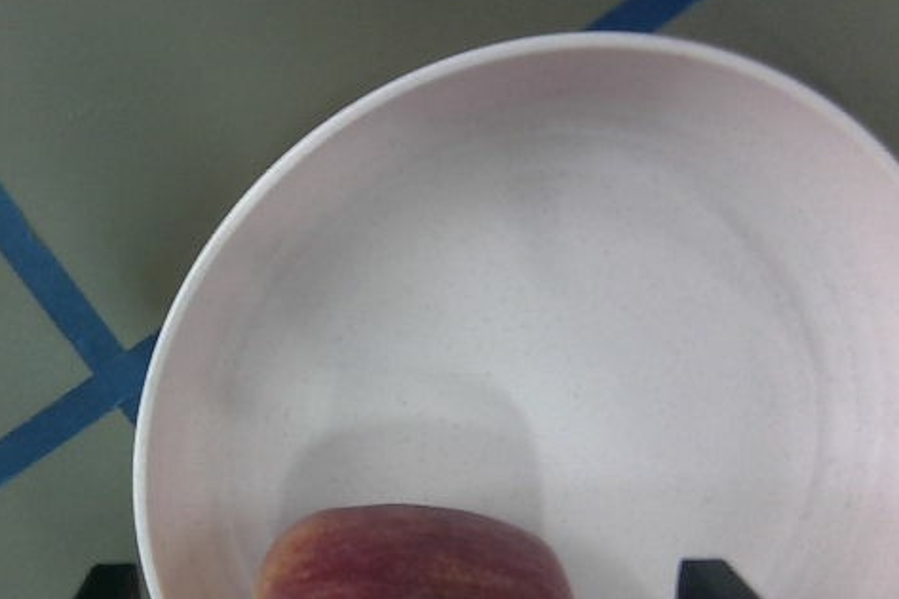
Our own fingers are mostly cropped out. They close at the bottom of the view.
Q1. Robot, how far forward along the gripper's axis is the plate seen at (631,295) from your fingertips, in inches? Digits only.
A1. 2.6

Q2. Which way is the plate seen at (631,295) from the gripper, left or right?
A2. right

